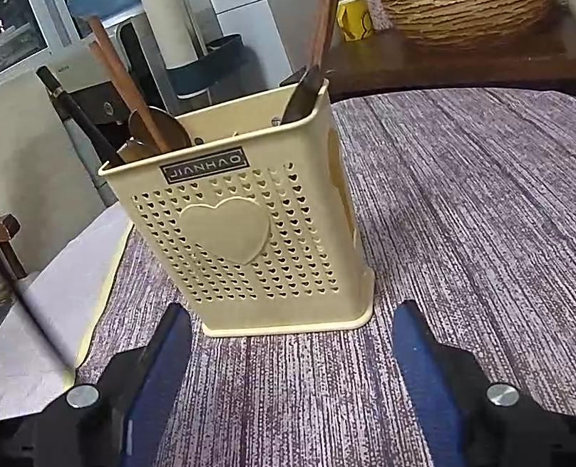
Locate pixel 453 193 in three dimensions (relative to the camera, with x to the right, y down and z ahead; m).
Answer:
(0.150, -0.034, 0.376)

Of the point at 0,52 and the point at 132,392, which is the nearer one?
the point at 132,392

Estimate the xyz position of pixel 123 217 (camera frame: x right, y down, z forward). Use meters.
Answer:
(-0.221, -0.019, 0.561)

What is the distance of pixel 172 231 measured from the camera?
0.268 metres

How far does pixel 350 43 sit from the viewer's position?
101.4 cm

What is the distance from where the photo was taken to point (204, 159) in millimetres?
228

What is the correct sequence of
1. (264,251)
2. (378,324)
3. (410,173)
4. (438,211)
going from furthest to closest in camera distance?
1. (410,173)
2. (438,211)
3. (378,324)
4. (264,251)

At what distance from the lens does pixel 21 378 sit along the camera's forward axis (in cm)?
34.9

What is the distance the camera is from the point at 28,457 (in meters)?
0.066

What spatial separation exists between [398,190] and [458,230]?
0.090 m

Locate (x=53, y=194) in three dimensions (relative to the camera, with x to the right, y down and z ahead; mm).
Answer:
(-590, -88, 987)

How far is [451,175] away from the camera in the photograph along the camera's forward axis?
1.310ft

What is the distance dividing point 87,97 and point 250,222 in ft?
2.827

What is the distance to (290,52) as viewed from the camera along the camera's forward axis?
0.923 m

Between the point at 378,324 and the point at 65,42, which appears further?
the point at 65,42

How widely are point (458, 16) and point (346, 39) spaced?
44.1cm

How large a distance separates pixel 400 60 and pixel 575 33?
35.1 cm

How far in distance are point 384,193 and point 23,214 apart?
0.898m

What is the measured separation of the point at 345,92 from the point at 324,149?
0.647 metres

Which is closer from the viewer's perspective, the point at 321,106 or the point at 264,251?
the point at 321,106

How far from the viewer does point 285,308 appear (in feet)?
0.973

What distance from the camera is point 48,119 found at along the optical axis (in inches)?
37.68

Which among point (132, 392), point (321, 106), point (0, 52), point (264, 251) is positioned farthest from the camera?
point (0, 52)
